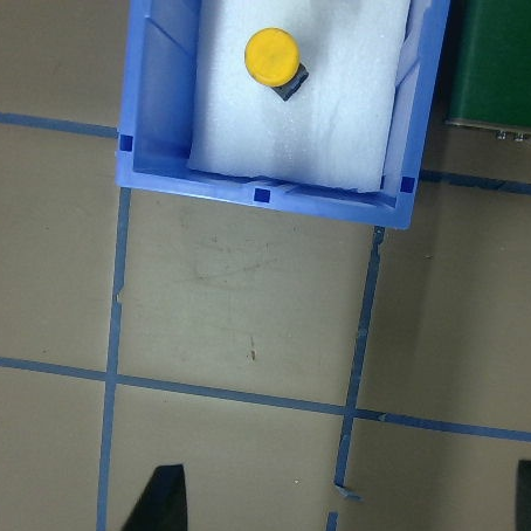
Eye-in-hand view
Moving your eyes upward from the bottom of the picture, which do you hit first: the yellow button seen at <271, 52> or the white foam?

the white foam

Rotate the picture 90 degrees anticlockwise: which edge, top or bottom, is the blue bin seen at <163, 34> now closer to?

bottom

